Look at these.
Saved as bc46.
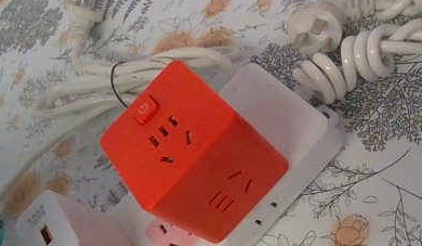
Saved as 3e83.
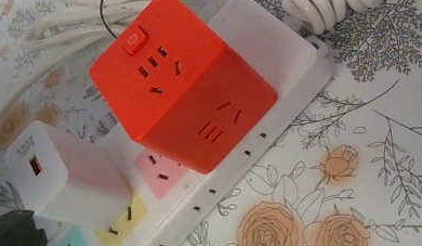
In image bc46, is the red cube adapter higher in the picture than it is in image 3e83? no
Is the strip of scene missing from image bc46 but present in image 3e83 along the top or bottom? bottom
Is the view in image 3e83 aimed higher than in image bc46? no
